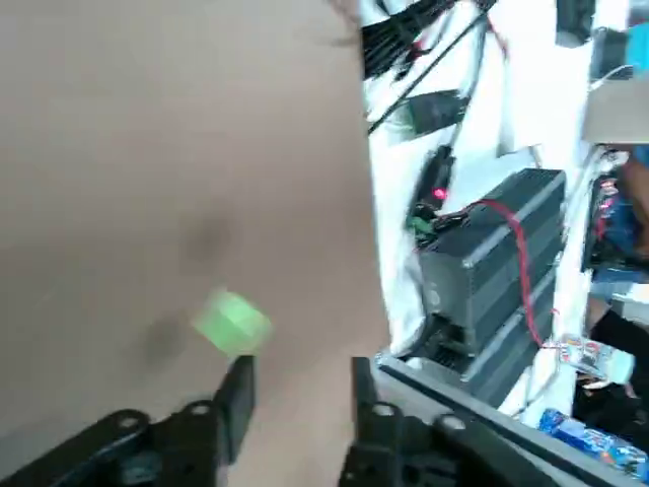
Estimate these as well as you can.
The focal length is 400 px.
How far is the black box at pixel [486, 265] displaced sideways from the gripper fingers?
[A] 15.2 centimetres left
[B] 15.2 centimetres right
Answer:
B
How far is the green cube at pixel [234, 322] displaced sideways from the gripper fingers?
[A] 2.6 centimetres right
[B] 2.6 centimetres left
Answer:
B
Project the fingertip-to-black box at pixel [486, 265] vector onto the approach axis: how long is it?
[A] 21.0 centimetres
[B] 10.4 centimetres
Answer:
A
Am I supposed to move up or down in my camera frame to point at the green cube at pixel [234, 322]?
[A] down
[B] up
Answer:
B
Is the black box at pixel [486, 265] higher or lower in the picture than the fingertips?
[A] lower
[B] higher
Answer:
B
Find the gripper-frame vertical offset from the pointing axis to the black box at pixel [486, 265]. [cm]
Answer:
1.0 centimetres up
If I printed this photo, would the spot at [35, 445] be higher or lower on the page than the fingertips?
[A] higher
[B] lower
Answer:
B
